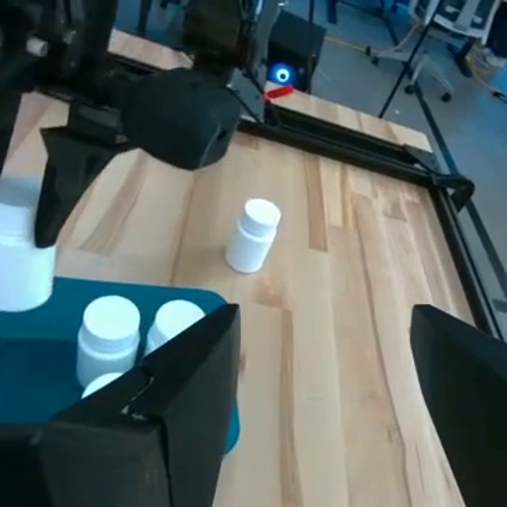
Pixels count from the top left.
finger alignment to the round cap seen at [9, 192]: Left 15.9 cm, up 0.1 cm
the round cap seen at [9, 192] forward separation from fingertips along the gripper's axis: 13.7 cm
